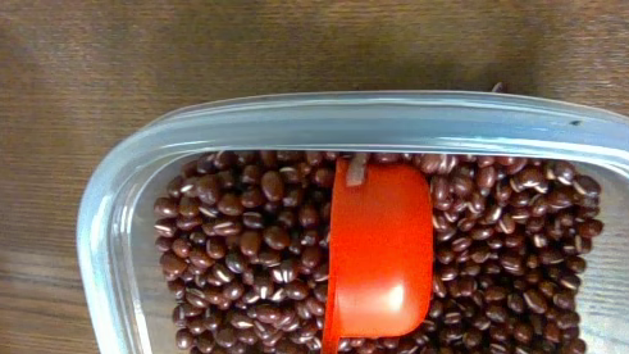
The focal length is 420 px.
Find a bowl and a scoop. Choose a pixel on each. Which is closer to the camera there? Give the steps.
Bowl: at (475, 122), depth ~ 8.6 cm
Scoop: at (379, 287), depth ~ 10.7 cm
Comparison: 8.6 < 10.7
Answer: bowl
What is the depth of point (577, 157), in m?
0.086
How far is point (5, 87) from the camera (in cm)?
17.9
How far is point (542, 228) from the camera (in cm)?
12.6
